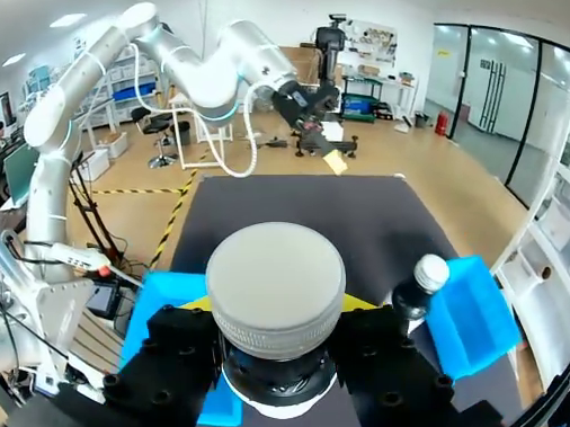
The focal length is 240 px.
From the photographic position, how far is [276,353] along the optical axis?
65mm

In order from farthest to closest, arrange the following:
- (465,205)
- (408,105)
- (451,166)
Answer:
(408,105), (451,166), (465,205)

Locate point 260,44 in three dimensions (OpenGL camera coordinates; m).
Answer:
(-0.048, 0.324, -0.374)

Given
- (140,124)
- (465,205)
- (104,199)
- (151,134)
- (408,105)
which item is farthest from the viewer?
(408,105)

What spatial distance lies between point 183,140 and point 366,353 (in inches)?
115.15

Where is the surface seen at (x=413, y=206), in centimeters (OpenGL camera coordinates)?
(38.7, 1.8, -64.4)

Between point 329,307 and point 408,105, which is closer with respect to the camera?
point 329,307

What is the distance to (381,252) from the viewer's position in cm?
50.7

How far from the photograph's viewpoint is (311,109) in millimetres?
388

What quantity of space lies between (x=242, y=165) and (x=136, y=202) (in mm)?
1114

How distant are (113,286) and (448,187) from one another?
298.8cm

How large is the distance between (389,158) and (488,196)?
1.399m

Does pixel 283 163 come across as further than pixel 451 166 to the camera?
No

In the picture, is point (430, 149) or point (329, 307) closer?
point (329, 307)

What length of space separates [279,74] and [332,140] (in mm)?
2287

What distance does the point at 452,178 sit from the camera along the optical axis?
2.364m

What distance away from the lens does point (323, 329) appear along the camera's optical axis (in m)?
0.067

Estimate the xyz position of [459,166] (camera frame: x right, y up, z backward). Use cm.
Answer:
(244.2, 64.4, -265.0)

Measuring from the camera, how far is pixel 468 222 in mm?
1753

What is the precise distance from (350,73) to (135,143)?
12.305ft

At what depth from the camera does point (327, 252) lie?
7.7 cm

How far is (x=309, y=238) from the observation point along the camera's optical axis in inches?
3.19

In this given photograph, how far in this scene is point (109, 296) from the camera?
75.5cm
